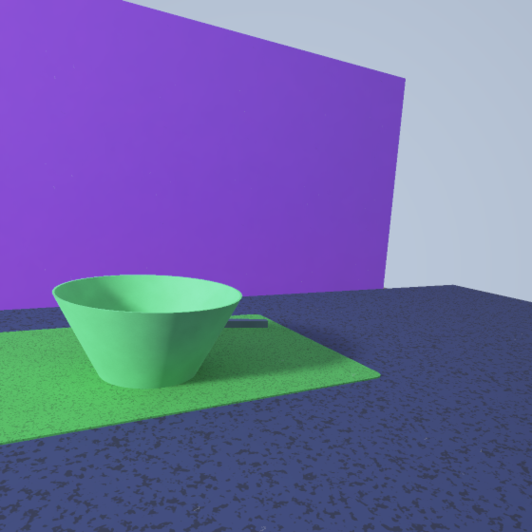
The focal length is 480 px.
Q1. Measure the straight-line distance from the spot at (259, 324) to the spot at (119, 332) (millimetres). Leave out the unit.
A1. 280

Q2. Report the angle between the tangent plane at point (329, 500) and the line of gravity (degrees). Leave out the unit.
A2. 90

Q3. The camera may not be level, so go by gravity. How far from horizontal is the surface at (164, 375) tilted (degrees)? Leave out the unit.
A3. 63

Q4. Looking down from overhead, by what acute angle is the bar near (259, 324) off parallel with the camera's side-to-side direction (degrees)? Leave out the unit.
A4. 15

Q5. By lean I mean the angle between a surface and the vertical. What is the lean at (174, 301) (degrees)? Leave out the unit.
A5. 27

